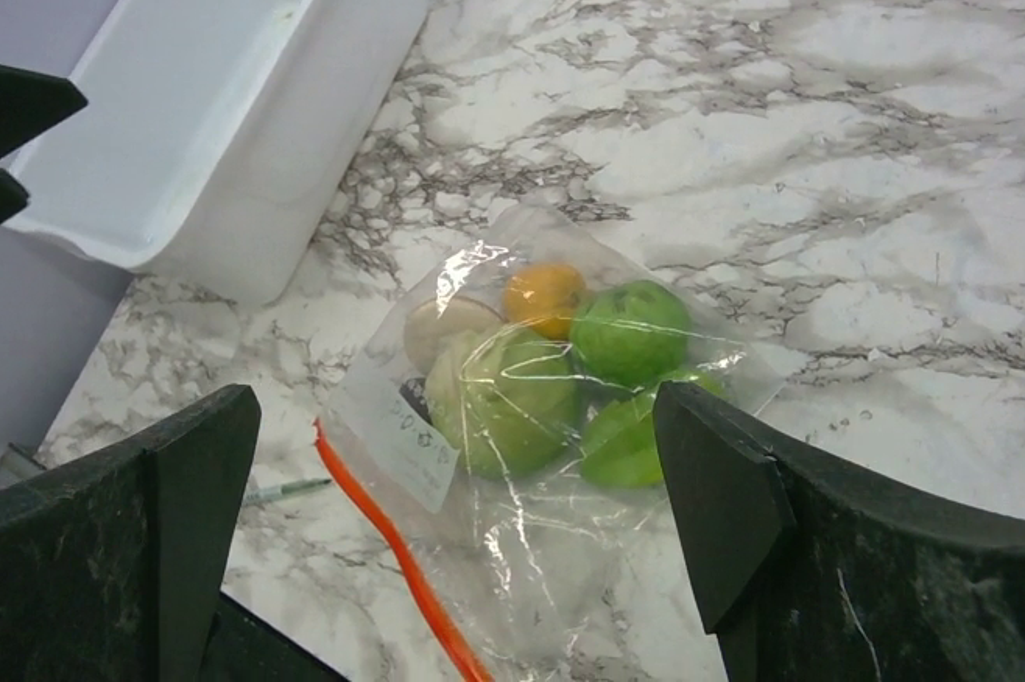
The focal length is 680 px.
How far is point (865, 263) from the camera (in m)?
0.417
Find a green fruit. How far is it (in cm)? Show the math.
Location: (631, 327)
Endpoints: (581, 360), (685, 308)
Size in the image = √((685 − 581)² + (360 − 308)²) = 116 px
Real size ≈ 7.0 cm
Distance from the camera = focal length × real size / size in the image = 680 × 7.0 / 116 = 41.0 cm
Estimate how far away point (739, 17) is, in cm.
53.4
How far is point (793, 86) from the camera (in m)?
0.488
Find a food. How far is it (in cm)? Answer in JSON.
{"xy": [544, 288], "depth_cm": 45.5}
